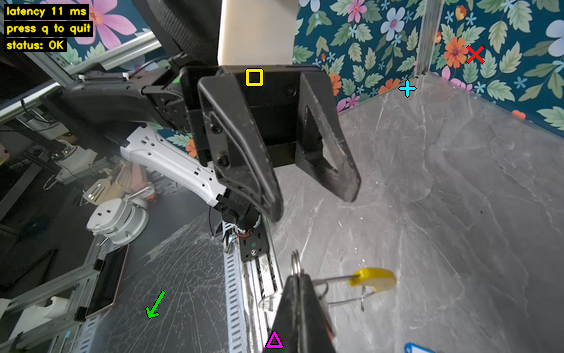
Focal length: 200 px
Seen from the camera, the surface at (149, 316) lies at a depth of 50.7 centimetres.
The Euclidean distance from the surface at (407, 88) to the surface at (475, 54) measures 19.1 centimetres.
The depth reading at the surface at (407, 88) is 68.1 centimetres.
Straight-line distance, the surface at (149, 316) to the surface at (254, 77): 60.1 centimetres.
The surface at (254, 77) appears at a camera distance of 12.2 centimetres.
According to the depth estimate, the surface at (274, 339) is 6.2 centimetres from the camera.
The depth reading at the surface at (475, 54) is 54.6 centimetres.
